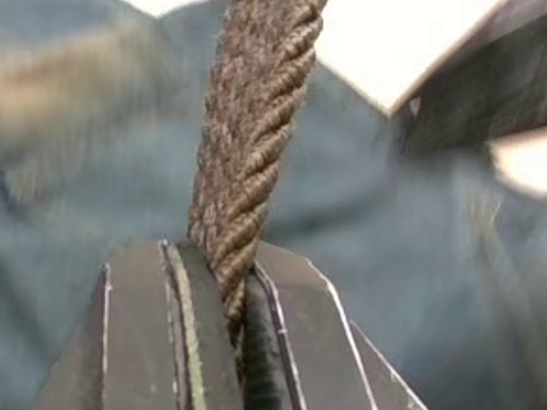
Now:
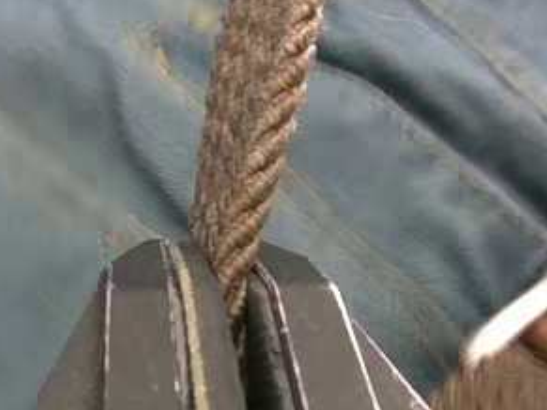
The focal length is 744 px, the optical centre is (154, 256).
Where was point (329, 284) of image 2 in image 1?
on the gripper
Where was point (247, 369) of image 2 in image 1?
on the gripper
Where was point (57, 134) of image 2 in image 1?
out of view
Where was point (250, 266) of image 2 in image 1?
on the gripper
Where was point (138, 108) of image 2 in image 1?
out of view
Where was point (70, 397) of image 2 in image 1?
on the gripper
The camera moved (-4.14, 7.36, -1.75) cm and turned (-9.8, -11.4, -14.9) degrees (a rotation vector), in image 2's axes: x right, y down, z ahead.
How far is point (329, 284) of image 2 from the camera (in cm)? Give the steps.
Same point in image 1: it moves with the camera, so can't triangulate
Depth by eye ≈ 7.6 cm
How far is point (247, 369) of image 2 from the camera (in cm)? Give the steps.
Same point in image 1: it moves with the camera, so can't triangulate
Depth by eye ≈ 7.3 cm
